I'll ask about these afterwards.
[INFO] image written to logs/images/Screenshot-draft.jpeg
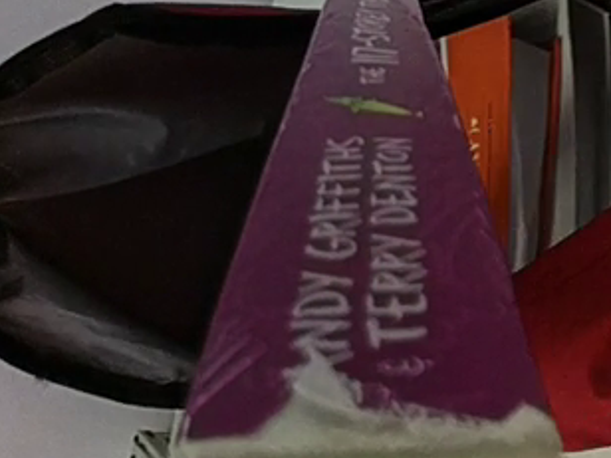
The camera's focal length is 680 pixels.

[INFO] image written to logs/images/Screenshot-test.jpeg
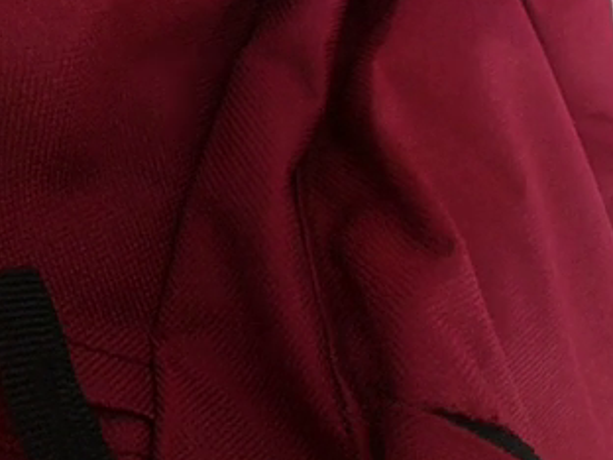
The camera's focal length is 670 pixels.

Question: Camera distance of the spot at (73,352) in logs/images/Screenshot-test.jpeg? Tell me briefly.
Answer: 10.7 centimetres or so.

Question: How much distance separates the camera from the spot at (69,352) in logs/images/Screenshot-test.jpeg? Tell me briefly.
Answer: Depth: 10.5 centimetres.

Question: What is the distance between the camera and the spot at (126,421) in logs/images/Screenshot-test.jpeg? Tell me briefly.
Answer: 10.8 centimetres from the camera.

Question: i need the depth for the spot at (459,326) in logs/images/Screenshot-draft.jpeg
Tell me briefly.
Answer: About 6.3 centimetres.

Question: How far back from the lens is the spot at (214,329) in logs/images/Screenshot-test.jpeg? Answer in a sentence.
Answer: The spot at (214,329) in logs/images/Screenshot-test.jpeg sits about 10.8 centimetres away.

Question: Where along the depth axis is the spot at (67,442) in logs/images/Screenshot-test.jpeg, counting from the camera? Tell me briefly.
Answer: Somewhere near 9.9 centimetres.

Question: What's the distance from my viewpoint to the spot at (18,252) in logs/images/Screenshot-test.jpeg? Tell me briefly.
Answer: Around 10.4 centimetres.

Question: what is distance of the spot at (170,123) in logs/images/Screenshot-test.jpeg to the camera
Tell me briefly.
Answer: About 11.6 centimetres.

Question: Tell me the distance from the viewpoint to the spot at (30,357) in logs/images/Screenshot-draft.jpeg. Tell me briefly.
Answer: About 29.9 centimetres.

